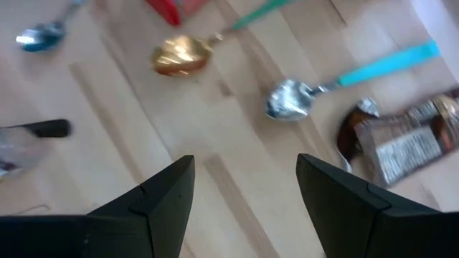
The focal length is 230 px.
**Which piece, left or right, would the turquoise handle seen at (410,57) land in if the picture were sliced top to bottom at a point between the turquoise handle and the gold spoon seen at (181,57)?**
Right

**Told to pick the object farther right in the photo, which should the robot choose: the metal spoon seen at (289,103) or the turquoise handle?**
The turquoise handle

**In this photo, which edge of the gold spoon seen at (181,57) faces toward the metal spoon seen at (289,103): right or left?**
Right

